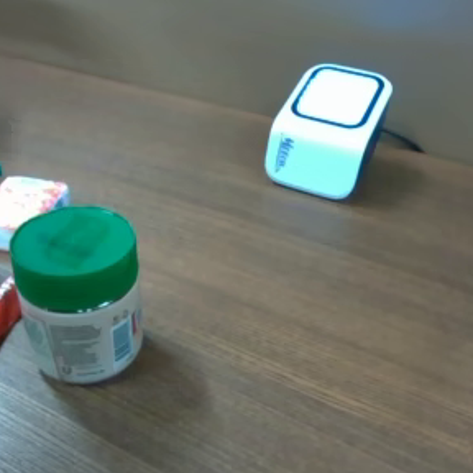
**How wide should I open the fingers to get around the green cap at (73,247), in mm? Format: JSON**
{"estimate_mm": 61}

